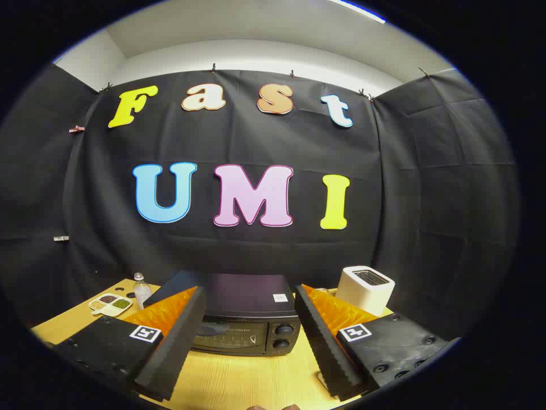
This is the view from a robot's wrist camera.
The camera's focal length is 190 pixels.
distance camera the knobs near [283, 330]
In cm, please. roughly 28.7 centimeters
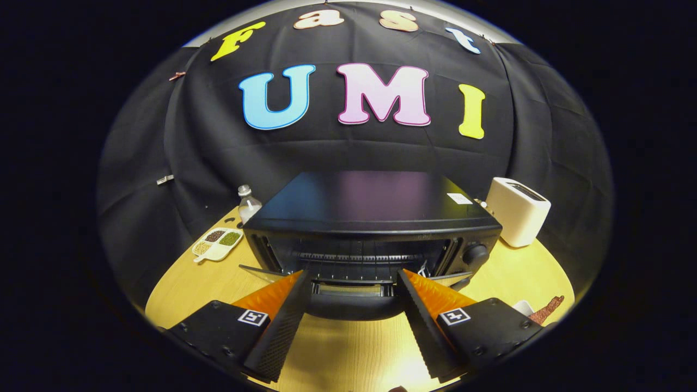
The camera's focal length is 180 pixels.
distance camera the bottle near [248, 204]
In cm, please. roughly 32.4 centimeters
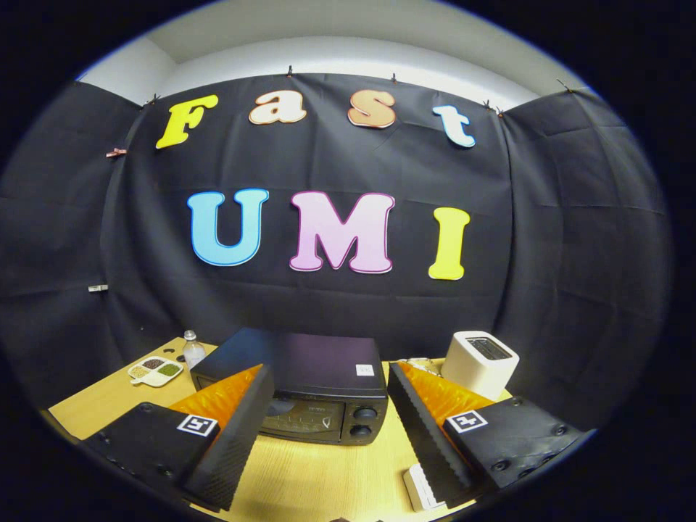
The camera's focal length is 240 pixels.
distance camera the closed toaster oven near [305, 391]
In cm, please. roughly 29.7 centimeters
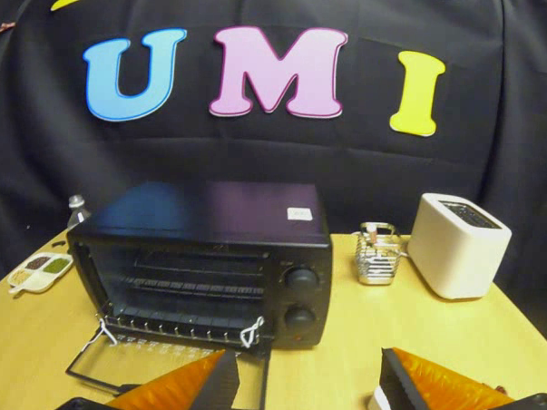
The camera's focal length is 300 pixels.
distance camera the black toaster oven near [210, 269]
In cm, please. roughly 46.1 centimeters
